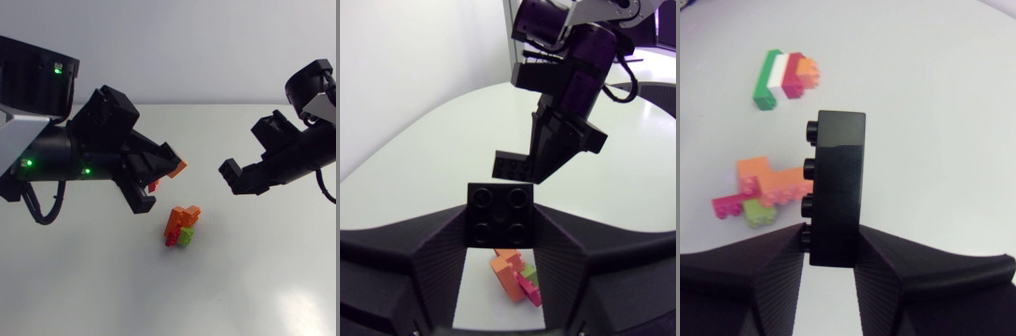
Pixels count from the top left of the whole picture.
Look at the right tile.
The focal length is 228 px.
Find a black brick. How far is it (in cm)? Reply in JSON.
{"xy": [835, 185], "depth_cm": 10.3}
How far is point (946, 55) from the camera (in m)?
0.28
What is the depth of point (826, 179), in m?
0.10
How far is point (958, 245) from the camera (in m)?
0.20
